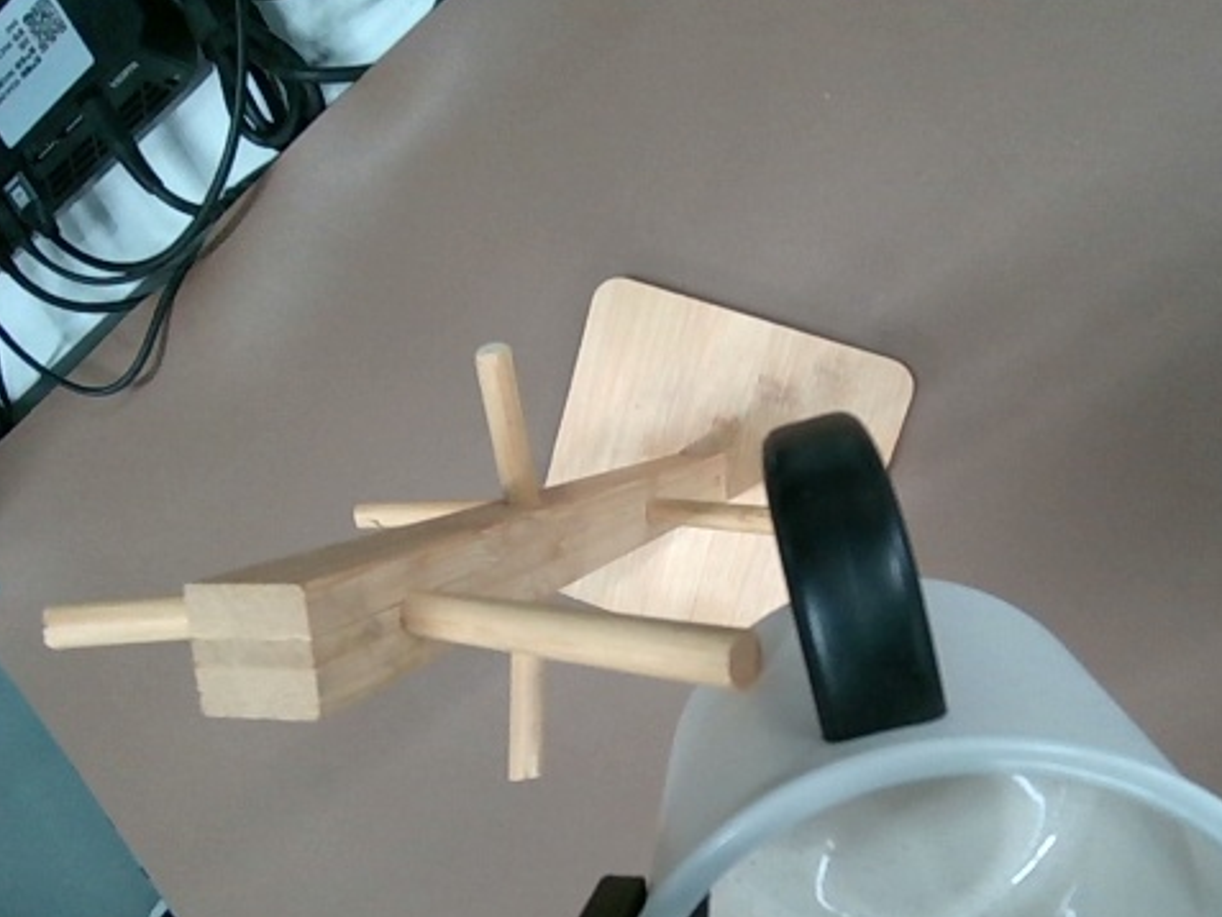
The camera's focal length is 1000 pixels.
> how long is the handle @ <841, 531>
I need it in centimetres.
4.1
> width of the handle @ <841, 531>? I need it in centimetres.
1.5
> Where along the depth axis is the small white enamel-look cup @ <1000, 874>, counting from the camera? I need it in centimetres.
20.4
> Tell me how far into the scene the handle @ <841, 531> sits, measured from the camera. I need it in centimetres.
12.1
